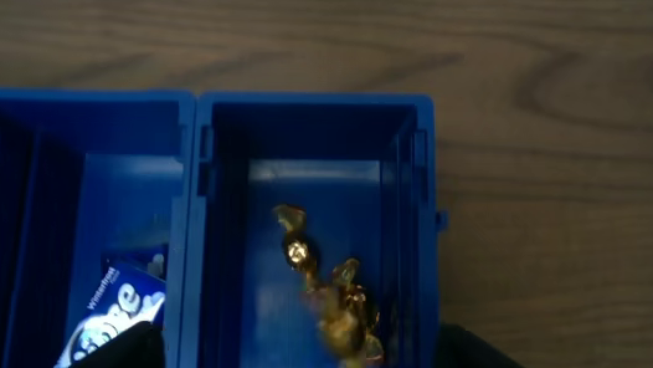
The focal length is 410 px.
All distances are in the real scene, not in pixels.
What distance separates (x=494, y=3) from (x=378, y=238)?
17.8 cm

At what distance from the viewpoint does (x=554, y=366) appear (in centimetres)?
24.3

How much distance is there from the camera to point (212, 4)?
27.0 centimetres

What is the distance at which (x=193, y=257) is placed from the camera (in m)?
0.155

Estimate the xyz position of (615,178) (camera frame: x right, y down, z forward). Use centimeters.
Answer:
(18.1, -0.3, 26.3)

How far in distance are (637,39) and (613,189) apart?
0.102 meters

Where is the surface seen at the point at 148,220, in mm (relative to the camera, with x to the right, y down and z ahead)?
(-101, 21, 224)

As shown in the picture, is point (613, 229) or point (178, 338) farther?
point (613, 229)

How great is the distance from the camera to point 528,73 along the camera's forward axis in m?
0.271

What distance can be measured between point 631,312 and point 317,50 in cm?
25.3

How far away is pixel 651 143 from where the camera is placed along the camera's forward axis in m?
0.267

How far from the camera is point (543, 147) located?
264 mm

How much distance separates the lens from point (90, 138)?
210 millimetres

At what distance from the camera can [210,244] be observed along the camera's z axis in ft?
0.551

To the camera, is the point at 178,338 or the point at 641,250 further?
the point at 641,250

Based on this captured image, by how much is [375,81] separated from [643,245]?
0.195m

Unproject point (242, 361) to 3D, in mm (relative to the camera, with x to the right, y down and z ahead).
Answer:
(-45, 95, 211)

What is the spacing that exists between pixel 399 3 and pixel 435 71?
0.052m

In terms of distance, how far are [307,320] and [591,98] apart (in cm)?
22.8

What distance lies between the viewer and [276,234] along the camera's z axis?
22.6cm

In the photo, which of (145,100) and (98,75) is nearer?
(145,100)
